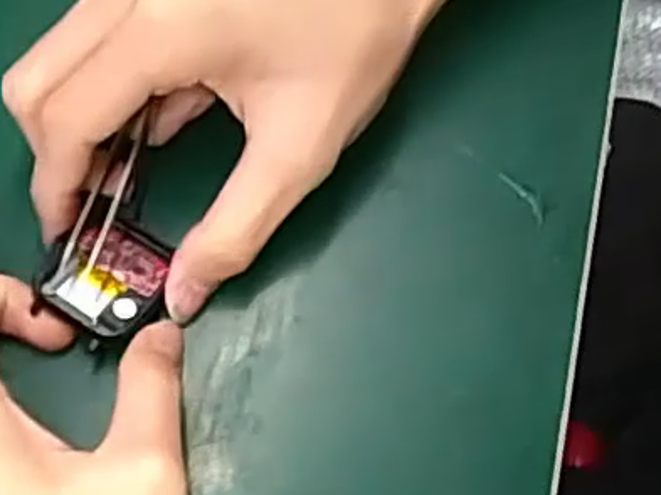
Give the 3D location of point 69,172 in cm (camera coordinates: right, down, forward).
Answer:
(-8.1, -2.3, 30.7)

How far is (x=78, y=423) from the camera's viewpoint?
13.01 inches

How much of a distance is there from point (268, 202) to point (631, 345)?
0.916 feet

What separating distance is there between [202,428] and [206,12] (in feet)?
0.427

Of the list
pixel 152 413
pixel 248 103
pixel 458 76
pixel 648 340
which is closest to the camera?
pixel 152 413

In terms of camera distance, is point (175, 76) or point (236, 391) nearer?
point (175, 76)

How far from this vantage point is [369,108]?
320 mm

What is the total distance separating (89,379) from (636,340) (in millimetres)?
306

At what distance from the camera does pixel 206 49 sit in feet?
0.969

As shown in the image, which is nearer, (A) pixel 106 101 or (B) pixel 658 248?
(A) pixel 106 101

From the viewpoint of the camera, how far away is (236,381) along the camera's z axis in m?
0.331

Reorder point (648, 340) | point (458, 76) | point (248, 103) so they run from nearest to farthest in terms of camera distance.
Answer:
point (248, 103)
point (458, 76)
point (648, 340)

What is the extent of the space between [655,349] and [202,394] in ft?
0.938

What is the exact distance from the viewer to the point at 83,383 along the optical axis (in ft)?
1.084

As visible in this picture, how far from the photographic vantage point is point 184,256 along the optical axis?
0.318 meters

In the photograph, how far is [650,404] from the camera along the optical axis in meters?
0.513

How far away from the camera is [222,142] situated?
0.367 metres

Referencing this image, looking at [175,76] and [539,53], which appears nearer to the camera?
[175,76]

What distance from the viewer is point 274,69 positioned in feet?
1.011

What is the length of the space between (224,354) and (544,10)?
0.179 metres

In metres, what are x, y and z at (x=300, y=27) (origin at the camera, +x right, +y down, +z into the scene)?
(-0.009, -0.067, 0.305)

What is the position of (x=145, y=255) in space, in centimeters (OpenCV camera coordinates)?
(-6.2, 0.3, 33.3)

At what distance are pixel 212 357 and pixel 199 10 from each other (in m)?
0.113
